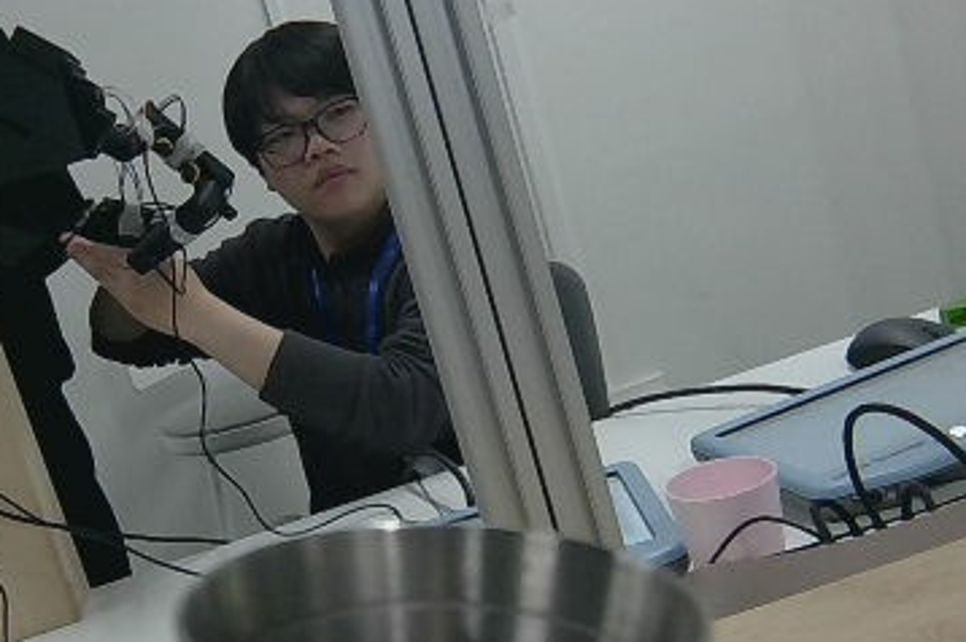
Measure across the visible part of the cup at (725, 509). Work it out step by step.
True size ≈ 6.6 cm
Opposite edges: (677, 517), (778, 502)
Apparent size = sqrt((778 - 677)^2 + (517 - 502)^2) = 102 px
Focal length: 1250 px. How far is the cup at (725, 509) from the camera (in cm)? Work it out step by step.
Depth = focal length * true size / apparent size = 1250 * 6.6 / 102 = 80.9 cm
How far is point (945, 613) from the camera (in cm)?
52.6
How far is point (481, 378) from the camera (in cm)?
59.8
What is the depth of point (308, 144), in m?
1.276
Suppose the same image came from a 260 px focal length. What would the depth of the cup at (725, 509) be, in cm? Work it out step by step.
Depth = focal length * true size / apparent size = 260 * 6.6 / 102 = 16.8 cm
